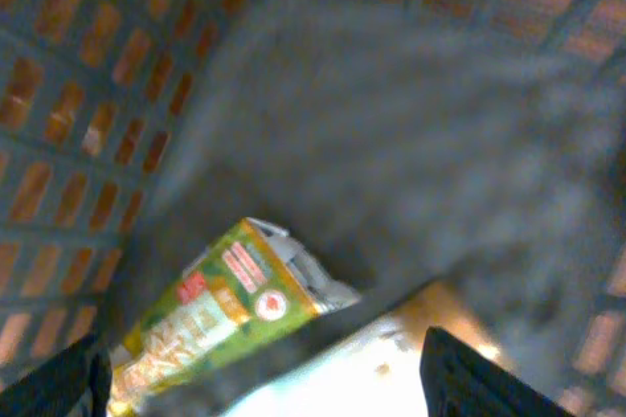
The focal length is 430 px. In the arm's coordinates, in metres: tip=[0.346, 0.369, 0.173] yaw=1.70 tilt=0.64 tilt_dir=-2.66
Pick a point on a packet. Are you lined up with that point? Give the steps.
Packet: at (254, 287)
Where the gripper would land, going straight down: (327, 303)
Gap right in the image: about -0.032 m
Gap up in the image: about 0.007 m
Image right, in the arm's axes = (cos(yaw), sin(yaw)) = (cos(1.70), sin(1.70)) = (-0.129, 0.992)
Image up, in the arm's axes = (-sin(yaw), cos(yaw)) = (-0.992, -0.129)
Move = gap right * image right + gap up * image up = -0.032 * (-0.129, 0.992) + 0.007 * (-0.992, -0.129) = (-0.003, -0.033) m
Goal = tip + move = (0.346, 0.369) + (-0.003, -0.033) = (0.343, 0.336) m
Distance to move = sqrt((-0.003)^2 + (-0.033)^2) = 0.033 m
Lined up (within 0.02 m)? 0.033 >= 0.02, so no
